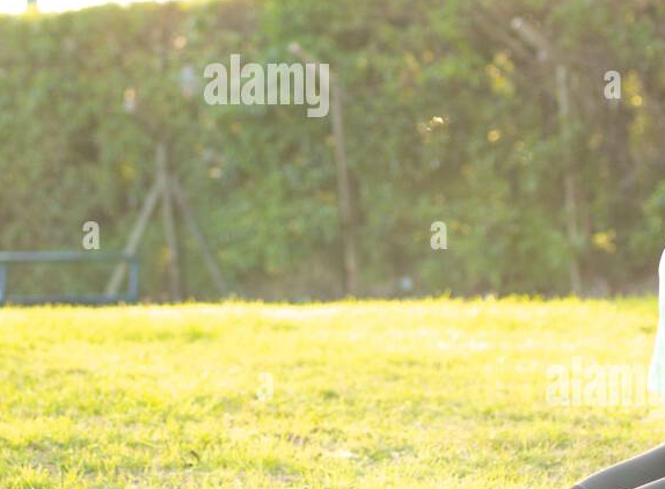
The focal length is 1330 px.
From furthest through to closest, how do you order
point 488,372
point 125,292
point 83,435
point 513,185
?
point 125,292 > point 513,185 > point 488,372 > point 83,435

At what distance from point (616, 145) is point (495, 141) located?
105cm

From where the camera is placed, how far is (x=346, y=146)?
12.1 m

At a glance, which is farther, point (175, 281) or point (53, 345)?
point (175, 281)

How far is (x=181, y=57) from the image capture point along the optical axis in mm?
13302

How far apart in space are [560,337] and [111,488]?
11.9ft

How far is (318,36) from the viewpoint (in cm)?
1218

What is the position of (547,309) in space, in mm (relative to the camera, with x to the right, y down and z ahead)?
(1417, 427, 8924)

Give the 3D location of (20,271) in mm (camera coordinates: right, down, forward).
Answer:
(-3582, 315, 15154)

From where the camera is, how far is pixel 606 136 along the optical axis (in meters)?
10.6

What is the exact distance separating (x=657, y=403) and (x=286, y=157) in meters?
6.69

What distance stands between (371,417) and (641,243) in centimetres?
491

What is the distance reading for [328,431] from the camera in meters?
5.90

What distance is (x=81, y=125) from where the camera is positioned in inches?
559

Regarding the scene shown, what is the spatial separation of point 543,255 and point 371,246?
174 cm

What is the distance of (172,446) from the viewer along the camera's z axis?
18.2 feet

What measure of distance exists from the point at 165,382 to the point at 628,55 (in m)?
5.37

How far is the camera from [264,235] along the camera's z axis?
12555 millimetres

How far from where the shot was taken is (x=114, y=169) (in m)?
14.0

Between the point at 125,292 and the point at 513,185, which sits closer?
the point at 513,185

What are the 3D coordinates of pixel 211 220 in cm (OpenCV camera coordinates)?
(-120, -23, 1314)

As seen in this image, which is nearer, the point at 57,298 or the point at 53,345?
the point at 53,345

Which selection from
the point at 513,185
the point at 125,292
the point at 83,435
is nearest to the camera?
the point at 83,435
